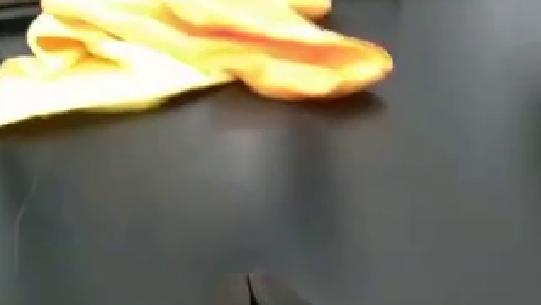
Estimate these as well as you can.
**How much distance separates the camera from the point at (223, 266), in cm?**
Around 24.9 centimeters

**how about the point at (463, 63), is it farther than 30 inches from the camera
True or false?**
False

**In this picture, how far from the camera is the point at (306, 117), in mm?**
Around 366 millimeters

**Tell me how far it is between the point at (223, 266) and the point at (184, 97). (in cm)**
Around 18.4 centimeters

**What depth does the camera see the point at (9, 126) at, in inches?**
Around 14.8 inches

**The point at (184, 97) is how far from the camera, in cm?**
Around 40.2 centimeters

